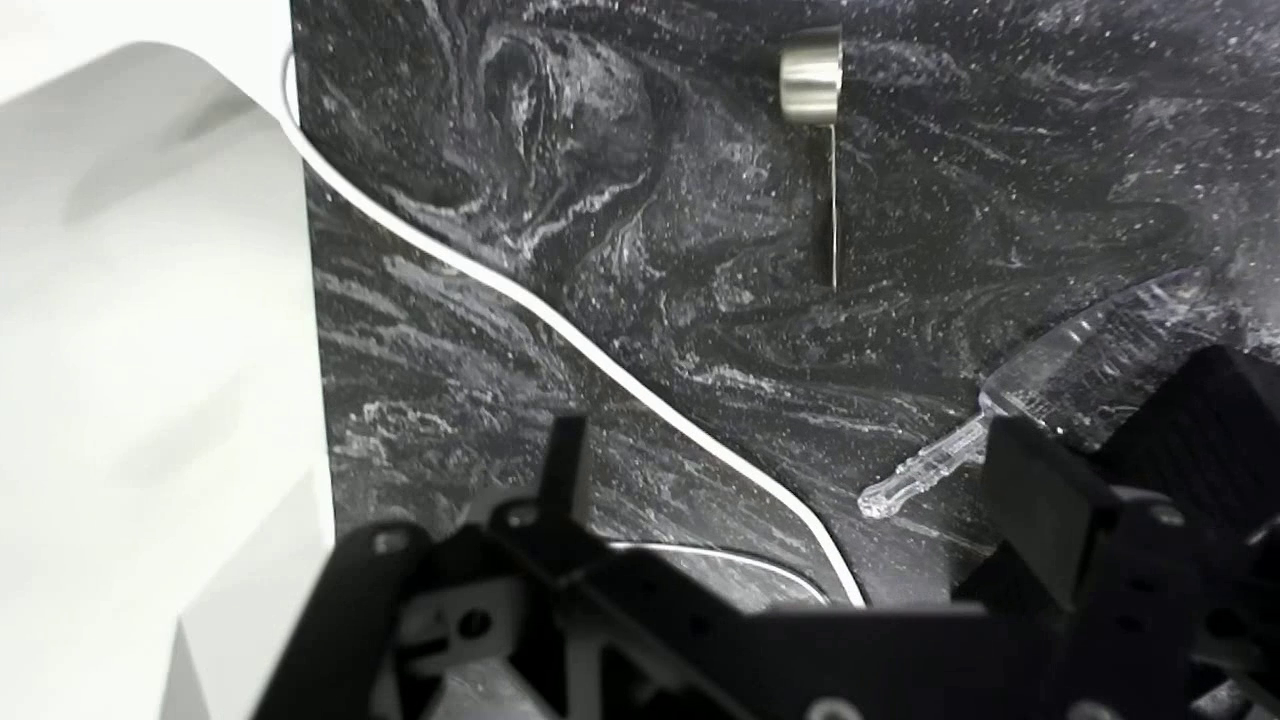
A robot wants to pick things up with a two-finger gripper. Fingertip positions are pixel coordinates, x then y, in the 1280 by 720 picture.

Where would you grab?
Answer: [[365, 226], [400, 159]]

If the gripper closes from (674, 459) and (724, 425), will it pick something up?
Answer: No

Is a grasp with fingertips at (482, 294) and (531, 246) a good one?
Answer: No

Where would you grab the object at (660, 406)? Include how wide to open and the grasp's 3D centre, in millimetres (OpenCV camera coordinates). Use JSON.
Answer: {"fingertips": [[566, 363], [621, 324]], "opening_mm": 53, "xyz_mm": [-34, -11, 474]}

